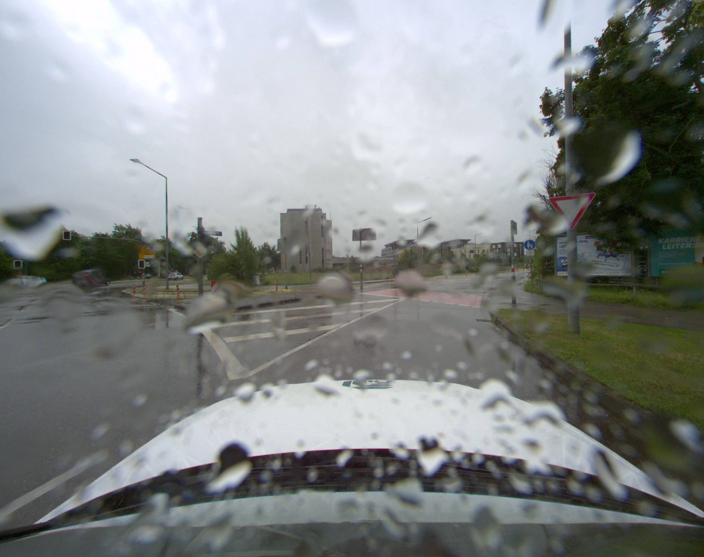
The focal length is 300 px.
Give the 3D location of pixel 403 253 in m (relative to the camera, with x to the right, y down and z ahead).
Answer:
(10.21, -4.98, 59.18)

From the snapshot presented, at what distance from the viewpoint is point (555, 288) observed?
15831 millimetres

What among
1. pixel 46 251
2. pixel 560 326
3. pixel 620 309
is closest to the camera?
pixel 560 326

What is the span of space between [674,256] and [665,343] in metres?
14.2

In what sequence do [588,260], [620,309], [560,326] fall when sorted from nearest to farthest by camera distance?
[560,326], [620,309], [588,260]

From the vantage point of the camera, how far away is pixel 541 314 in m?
9.31

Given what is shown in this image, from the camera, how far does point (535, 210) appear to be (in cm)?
659

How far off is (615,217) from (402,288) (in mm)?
13234

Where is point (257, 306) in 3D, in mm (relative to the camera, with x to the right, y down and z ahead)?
(-3704, 1062, 12039)

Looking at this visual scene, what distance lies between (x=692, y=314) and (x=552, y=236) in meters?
11.7

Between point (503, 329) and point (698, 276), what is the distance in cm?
1511

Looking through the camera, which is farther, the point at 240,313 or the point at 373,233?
the point at 373,233

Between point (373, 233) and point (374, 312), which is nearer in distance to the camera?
point (374, 312)

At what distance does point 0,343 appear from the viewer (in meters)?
6.84

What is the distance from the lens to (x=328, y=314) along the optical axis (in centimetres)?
1053

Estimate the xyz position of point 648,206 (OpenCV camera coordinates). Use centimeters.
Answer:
(1482, -353, 1435)

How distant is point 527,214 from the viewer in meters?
6.65

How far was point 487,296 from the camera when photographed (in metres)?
15.8

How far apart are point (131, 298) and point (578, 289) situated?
1121 inches

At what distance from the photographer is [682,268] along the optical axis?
1472cm

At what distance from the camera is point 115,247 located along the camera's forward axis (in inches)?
2935

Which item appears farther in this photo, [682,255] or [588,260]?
[588,260]

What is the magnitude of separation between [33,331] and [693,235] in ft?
86.2
